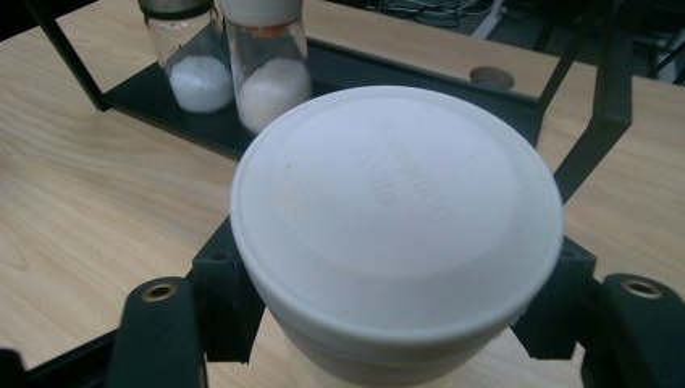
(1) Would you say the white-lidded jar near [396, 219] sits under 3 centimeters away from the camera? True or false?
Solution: False
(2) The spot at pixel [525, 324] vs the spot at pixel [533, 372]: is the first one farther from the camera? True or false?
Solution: False
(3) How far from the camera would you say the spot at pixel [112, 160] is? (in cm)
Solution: I'd say 29.9 centimeters.
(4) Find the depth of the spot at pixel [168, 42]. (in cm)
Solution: Around 27.4 centimeters.
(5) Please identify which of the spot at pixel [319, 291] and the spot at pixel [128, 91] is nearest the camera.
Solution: Pretty sure it's the spot at pixel [319, 291].
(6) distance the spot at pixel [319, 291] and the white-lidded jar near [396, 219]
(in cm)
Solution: Somewhere around 1.9 centimeters.
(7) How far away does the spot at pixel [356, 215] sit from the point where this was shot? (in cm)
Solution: Looks like 6.4 centimeters.
